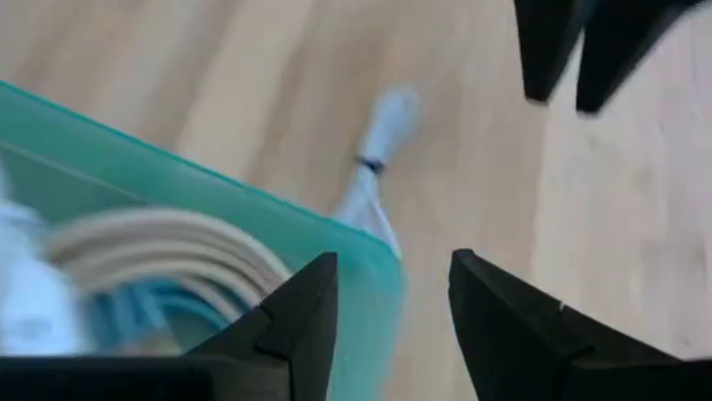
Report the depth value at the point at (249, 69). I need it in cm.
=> The point at (249, 69) has a depth from the camera of 24.6 cm.
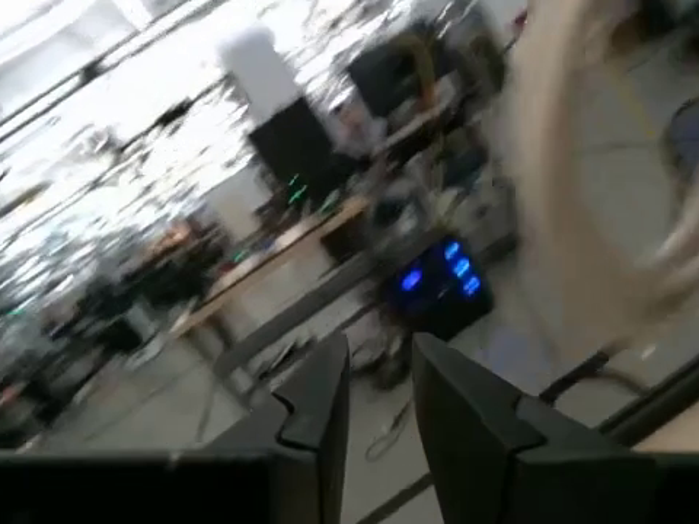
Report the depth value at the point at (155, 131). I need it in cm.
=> The point at (155, 131) has a depth from the camera of 360.7 cm.
